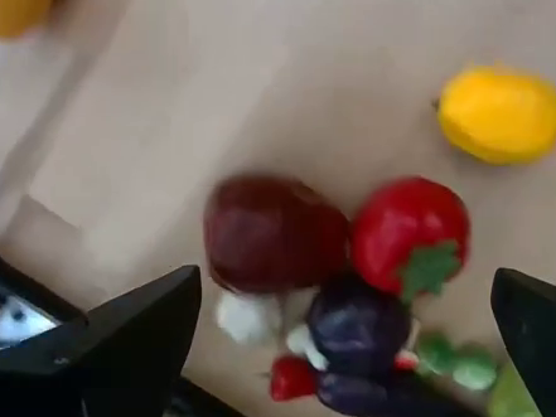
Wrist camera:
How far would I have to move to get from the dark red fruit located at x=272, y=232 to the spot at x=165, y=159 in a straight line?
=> 10.2 cm.
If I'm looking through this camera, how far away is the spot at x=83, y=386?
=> 6.1 cm.
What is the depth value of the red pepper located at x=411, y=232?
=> 22.0 cm.
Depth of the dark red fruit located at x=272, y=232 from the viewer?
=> 22.2 cm.
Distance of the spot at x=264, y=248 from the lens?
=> 22.4 cm.
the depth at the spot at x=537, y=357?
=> 8.6 cm.
